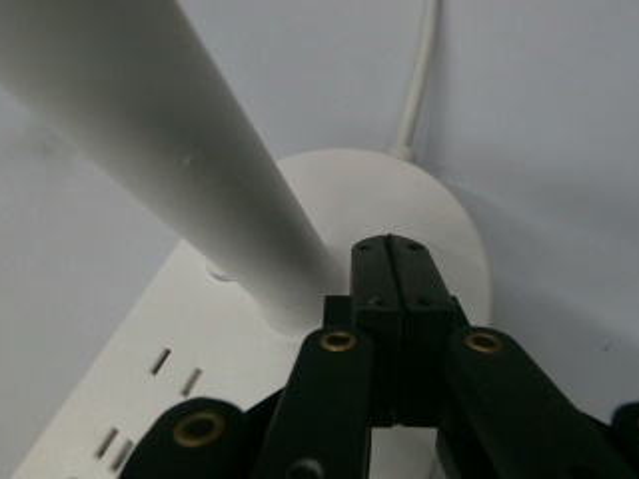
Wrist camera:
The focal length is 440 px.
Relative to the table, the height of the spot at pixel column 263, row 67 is 0 cm.
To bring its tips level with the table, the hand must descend 4 cm.
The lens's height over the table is 14 cm.
